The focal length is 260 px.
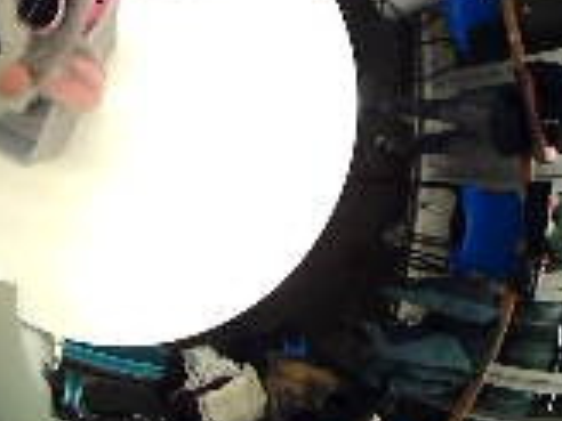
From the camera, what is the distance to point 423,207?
8.228ft

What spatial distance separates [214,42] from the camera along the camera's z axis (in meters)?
0.408

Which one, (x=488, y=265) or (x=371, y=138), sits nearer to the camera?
(x=488, y=265)

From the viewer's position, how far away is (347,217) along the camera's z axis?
1.877 m

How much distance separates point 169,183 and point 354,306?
2.043m

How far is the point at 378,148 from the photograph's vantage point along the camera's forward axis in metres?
1.950

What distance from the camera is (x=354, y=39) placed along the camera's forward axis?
163.0cm

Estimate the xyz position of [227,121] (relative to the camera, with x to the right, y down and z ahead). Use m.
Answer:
(-0.106, -0.168, 0.474)

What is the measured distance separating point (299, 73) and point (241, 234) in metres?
0.389

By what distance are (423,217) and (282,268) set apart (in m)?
2.394

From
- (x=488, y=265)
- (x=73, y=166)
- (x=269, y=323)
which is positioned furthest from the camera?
(x=269, y=323)

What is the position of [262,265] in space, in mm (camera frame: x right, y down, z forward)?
(-41, 122, 590)

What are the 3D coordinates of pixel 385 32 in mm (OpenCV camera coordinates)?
(1010, -1579, 1850)

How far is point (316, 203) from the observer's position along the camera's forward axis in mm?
645

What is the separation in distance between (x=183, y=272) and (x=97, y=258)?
15.8 cm

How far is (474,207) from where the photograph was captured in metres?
1.155

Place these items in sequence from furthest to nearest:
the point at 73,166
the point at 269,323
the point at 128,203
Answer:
the point at 269,323 → the point at 128,203 → the point at 73,166

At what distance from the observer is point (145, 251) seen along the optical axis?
1.472ft

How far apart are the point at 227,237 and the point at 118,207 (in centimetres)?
21.5

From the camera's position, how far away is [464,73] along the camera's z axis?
199.5 centimetres

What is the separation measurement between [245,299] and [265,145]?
341 millimetres

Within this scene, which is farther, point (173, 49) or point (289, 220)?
point (289, 220)

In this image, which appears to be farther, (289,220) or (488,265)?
(488,265)
